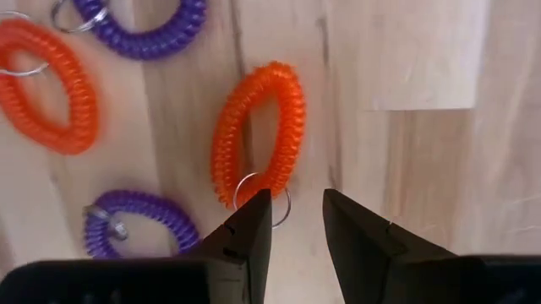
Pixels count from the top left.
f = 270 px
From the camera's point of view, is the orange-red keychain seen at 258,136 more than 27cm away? no
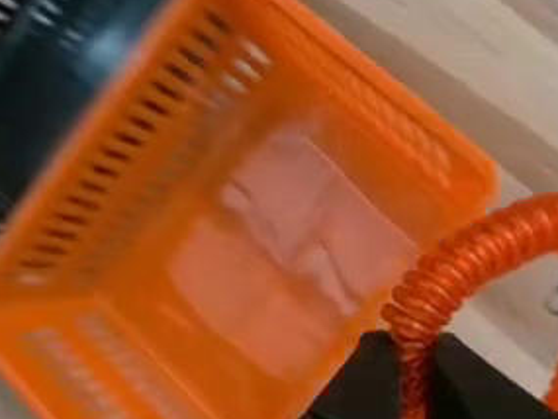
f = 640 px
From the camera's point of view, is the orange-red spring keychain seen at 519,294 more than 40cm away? no
